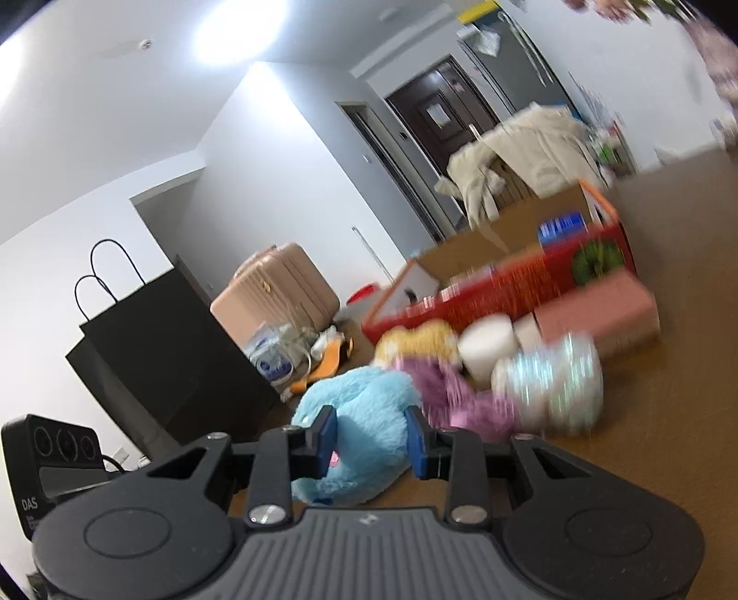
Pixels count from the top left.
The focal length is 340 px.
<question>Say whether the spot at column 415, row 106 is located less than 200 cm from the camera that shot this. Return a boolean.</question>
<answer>False</answer>
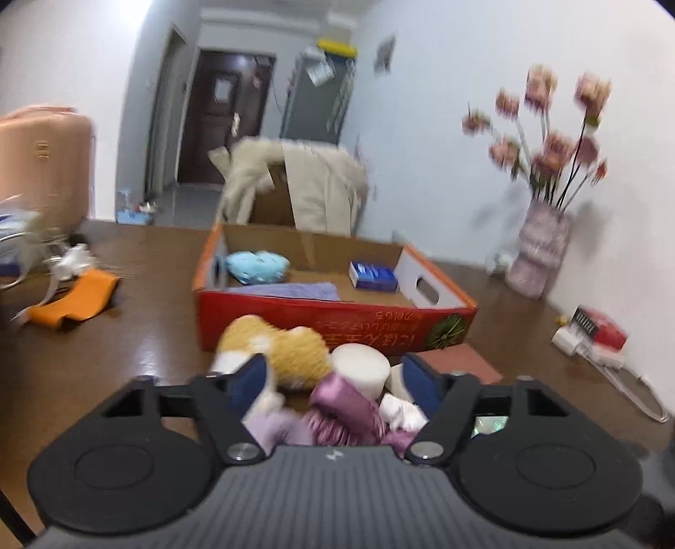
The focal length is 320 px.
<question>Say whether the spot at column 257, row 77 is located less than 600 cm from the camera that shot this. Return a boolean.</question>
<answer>True</answer>
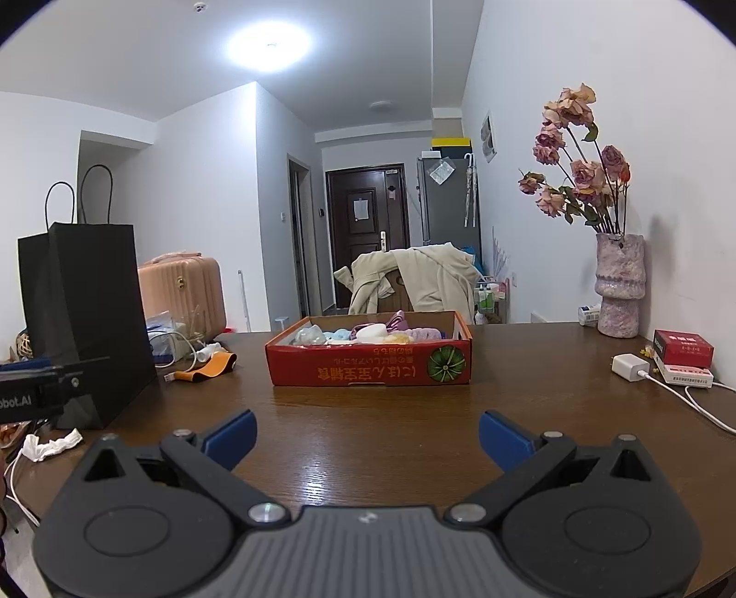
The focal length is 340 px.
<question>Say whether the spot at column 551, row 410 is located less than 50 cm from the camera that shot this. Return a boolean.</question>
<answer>True</answer>
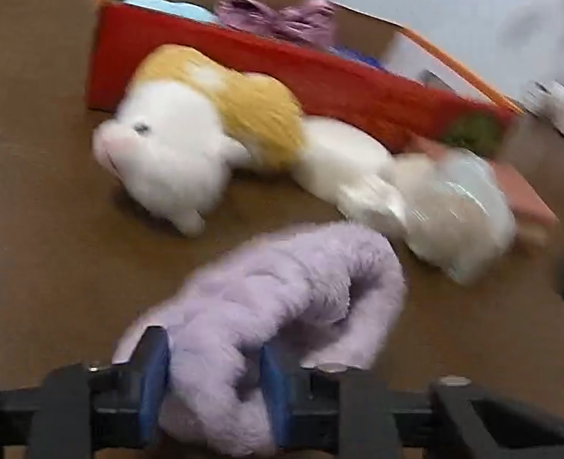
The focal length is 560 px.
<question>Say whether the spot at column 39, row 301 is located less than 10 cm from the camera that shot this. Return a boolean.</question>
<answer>False</answer>
